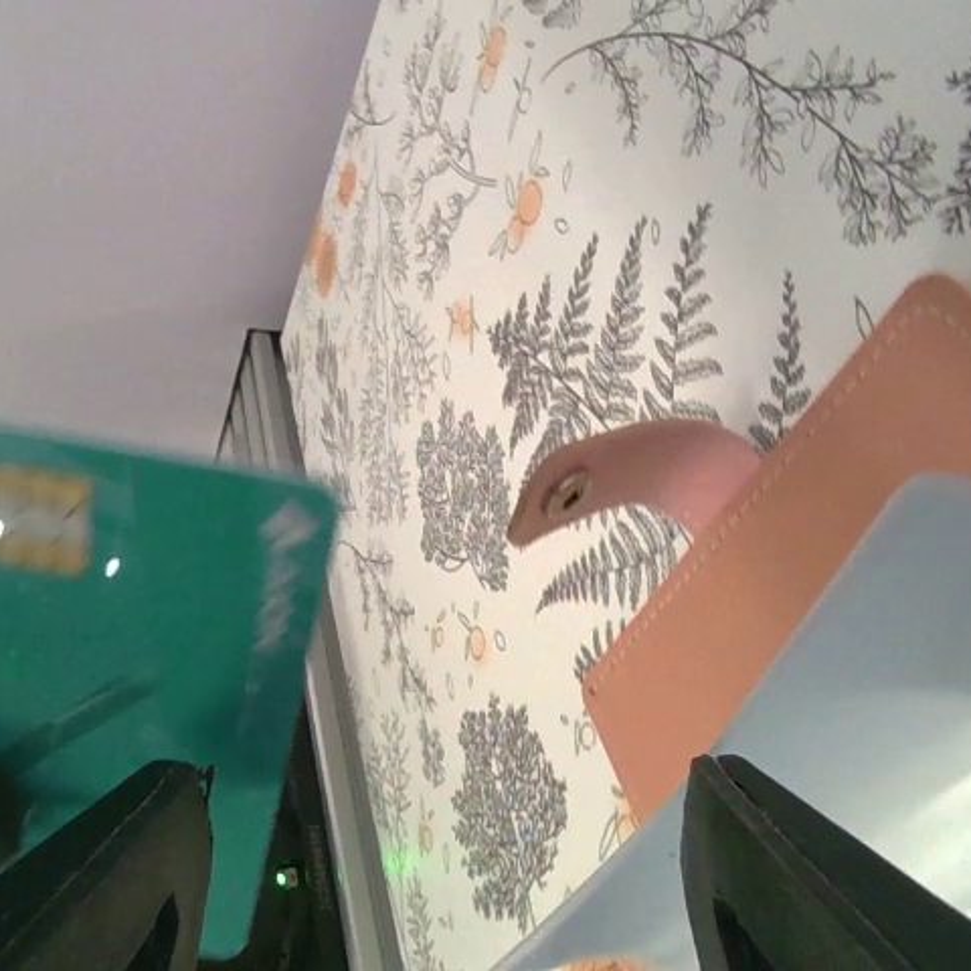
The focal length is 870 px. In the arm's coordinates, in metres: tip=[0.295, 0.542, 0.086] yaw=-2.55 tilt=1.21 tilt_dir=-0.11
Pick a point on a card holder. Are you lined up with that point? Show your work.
Card holder: at (949, 399)
Where the gripper would land if lowered vertically: (867, 769)
Error right in the image ≈ 0.019 m
Error up in the image ≈ 0.048 m
Image right, in the arm's axes = (cos(yaw), sin(yaw)) = (cos(-2.55), sin(-2.55)) = (-0.830, -0.558)
Image up, in the arm's axes = (-sin(yaw), cos(yaw)) = (0.558, -0.830)
Move = error right × image right + error up × image up = 0.019 × (-0.830, -0.558) + 0.048 × (0.558, -0.830) = (0.011, -0.050) m
New position = tip + move = (0.295, 0.542) + (0.011, -0.050) = (0.306, 0.492) m
Distance to move = √(0.011² + (-0.050)²) = 0.051 m
Lined up (within 0.02 m)? 0.051 ≥ 0.02, so no
